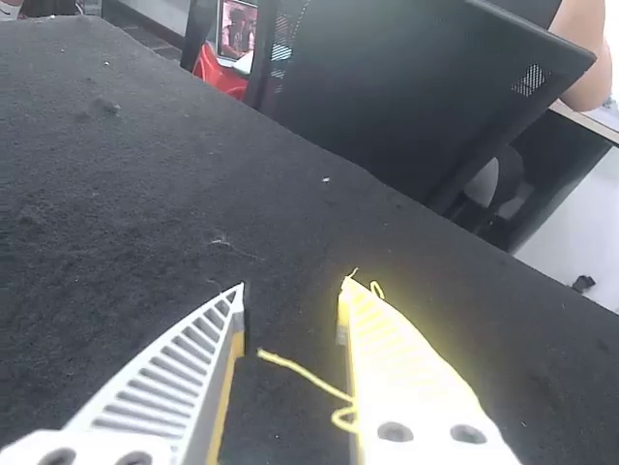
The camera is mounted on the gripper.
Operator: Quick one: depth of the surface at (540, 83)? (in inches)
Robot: About 21.8 inches from the camera.
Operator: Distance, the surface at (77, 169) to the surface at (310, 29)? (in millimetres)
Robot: About 429 millimetres, straight-line.
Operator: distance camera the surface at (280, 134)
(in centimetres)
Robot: Somewhere near 46.8 centimetres.
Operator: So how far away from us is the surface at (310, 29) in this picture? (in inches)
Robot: The depth is 25.0 inches.
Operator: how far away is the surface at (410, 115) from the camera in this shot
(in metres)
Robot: Somewhere near 0.643 metres.
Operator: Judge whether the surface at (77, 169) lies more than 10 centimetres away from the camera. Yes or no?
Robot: Yes
